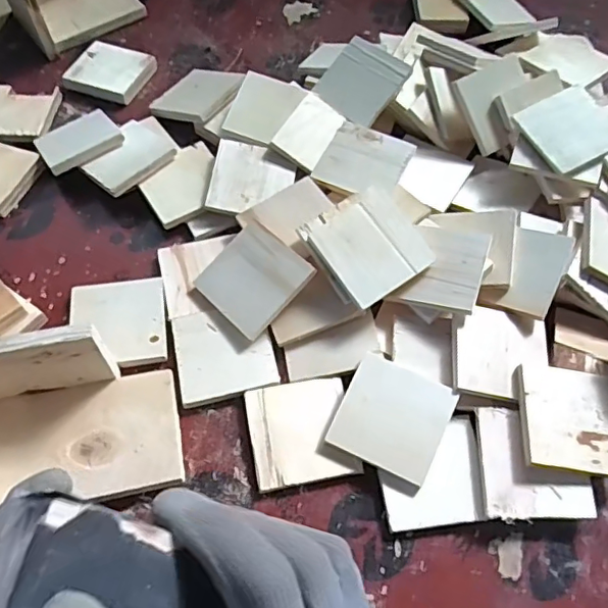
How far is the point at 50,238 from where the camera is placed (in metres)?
0.614

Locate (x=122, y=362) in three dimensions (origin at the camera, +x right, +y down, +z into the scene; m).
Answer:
(-0.168, 0.054, 0.529)

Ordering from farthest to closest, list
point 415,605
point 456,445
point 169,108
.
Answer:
point 169,108 → point 456,445 → point 415,605

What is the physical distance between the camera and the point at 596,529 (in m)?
0.478

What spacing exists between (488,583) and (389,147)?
0.432 m

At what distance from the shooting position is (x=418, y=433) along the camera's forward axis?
0.487m

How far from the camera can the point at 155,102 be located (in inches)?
27.62

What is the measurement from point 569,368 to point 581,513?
0.132 m

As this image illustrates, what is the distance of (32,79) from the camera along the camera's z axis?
736 mm

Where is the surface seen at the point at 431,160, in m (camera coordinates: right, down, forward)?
(0.145, -0.164, 0.652)

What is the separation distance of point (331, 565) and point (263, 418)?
0.914 ft

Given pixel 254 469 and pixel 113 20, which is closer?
pixel 254 469

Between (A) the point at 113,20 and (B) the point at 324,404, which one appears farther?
(A) the point at 113,20

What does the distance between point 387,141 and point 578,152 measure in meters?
0.199

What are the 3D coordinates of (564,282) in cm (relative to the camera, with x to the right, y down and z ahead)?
(24.7, -2.1, 54.2)

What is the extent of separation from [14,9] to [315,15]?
0.422m

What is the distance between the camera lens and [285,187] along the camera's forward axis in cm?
62.5

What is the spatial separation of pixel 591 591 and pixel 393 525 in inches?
6.36

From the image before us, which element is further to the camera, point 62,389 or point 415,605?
point 62,389

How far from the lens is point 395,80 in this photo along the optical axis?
0.645m

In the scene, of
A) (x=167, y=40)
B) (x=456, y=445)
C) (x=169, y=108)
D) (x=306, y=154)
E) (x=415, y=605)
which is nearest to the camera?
(x=415, y=605)

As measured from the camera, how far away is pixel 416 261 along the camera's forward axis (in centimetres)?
54.0

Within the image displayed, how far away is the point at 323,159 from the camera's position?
0.630 m
